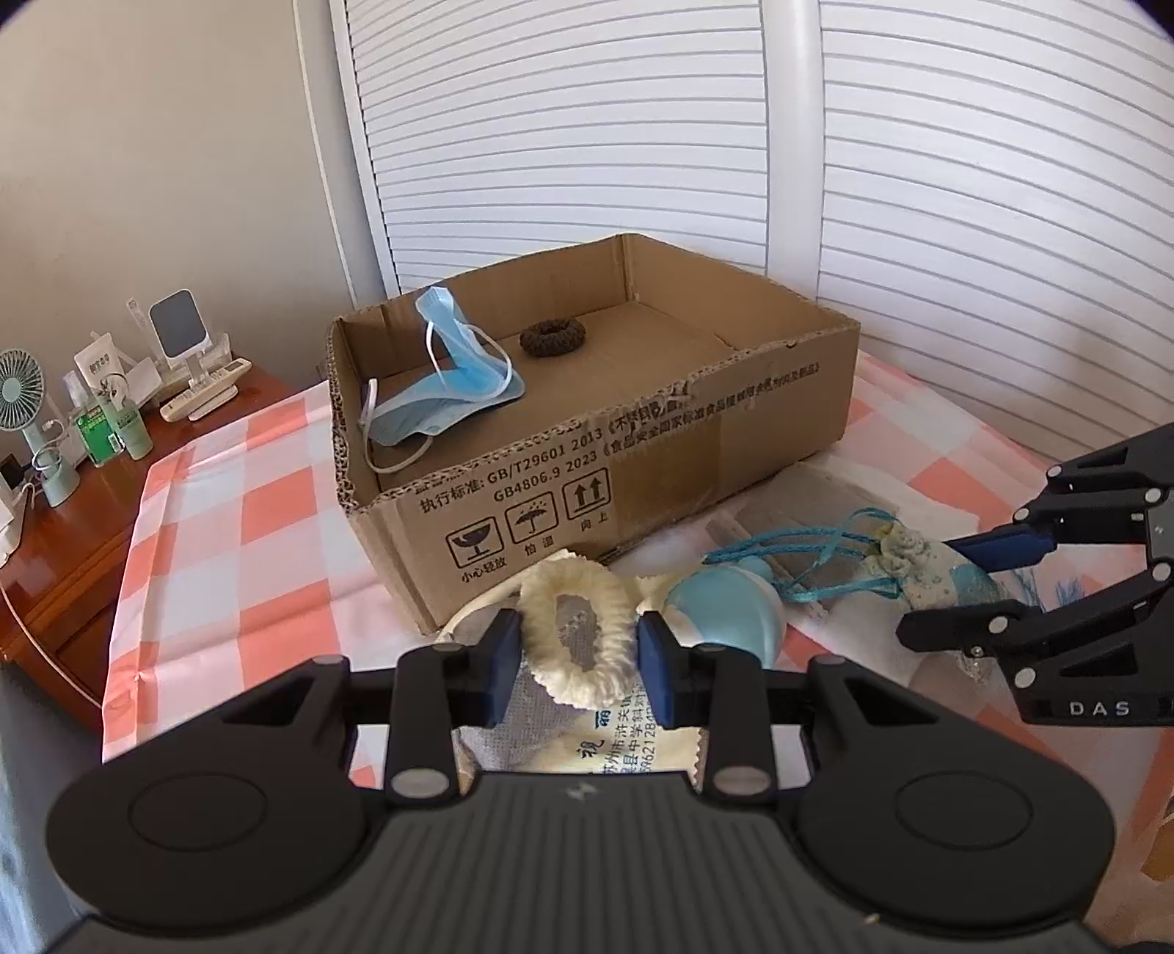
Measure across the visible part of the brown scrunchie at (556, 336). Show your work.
Physical size ≈ 4.9 cm
Opposite edges: (519, 341), (586, 333)
Size in the image = √((586 − 519)² + (341 − 333)²) = 67 px
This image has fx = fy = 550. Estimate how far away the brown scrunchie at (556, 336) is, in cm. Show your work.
Depth = focal length × physical size ÷ size in the image = 550 × 4.9 ÷ 67 = 40.2 cm
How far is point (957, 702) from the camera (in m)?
0.168
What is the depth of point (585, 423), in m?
0.200
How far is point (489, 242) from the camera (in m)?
0.735
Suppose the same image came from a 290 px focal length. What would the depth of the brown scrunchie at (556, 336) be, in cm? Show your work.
Depth = focal length × physical size ÷ size in the image = 290 × 4.9 ÷ 67 = 21.2 cm
